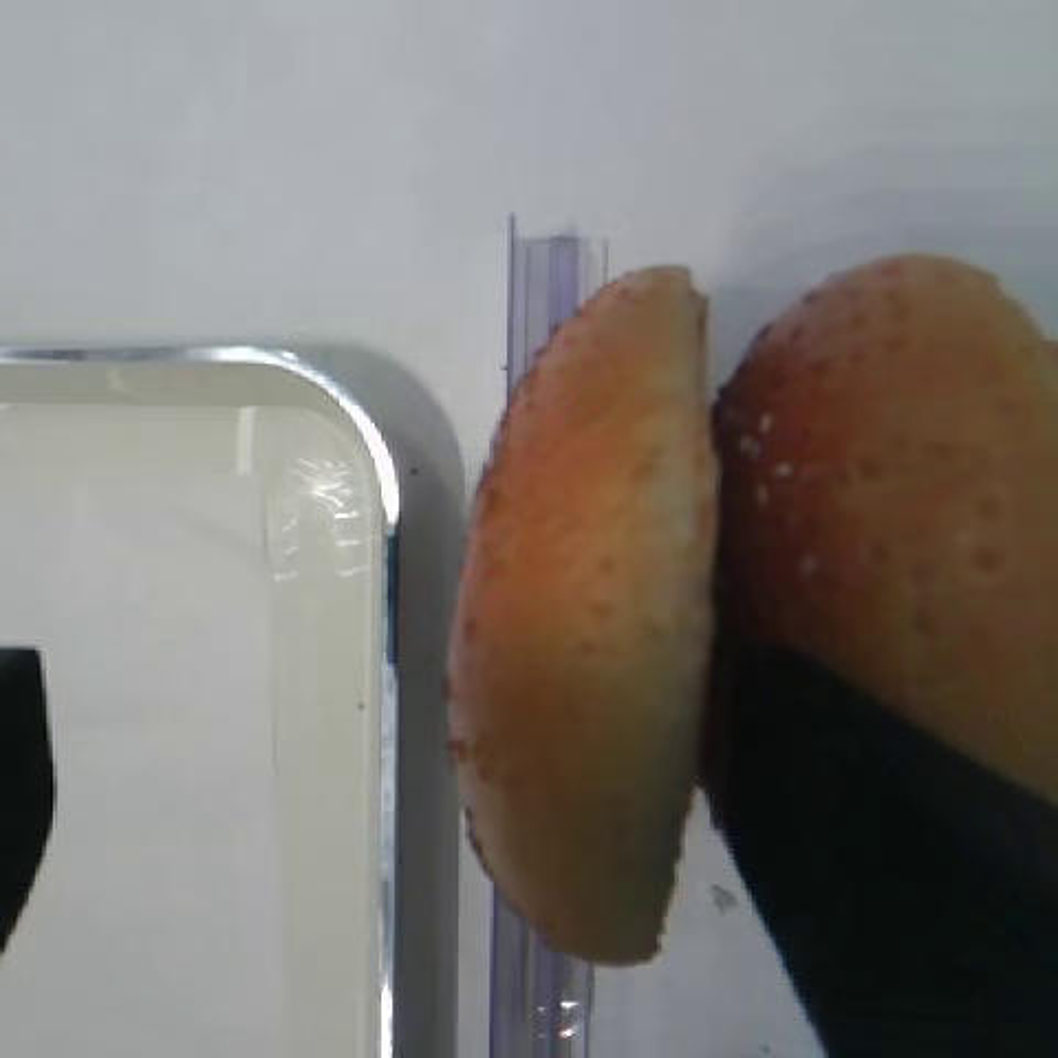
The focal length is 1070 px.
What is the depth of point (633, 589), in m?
0.11
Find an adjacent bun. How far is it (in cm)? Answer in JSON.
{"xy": [580, 629], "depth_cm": 11.1}
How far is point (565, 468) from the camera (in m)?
0.12
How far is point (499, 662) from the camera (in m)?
0.12
